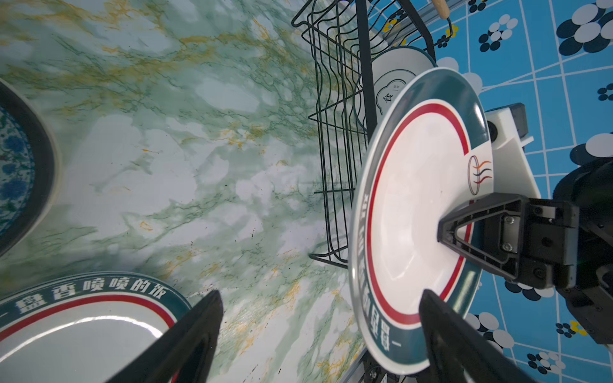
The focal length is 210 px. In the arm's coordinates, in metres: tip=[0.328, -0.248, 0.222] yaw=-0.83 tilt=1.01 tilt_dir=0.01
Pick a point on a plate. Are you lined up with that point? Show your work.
Plate: pixel (426, 172)
Going straight down, the gripper lands at: (180, 259)
Offset right in the image ≈ 0.100 m
Offset up in the image ≈ 0.069 m
Image right, in the arm's axes = (cos(yaw), sin(yaw)) = (cos(-0.83), sin(-0.83)) = (0.675, -0.738)
Image up, in the arm's axes = (-sin(yaw), cos(yaw)) = (0.738, 0.675)
Move = offset right · image right + offset up · image up = 0.100 · (0.675, -0.738) + 0.069 · (0.738, 0.675) = (0.118, -0.027) m
New position = tip + move = (0.328, -0.248) + (0.118, -0.027) = (0.446, -0.275) m
Distance to move = √(0.118² + (-0.027)²) = 0.121 m
Lined up (within 0.02 m)? 0.121 ≥ 0.02, so no
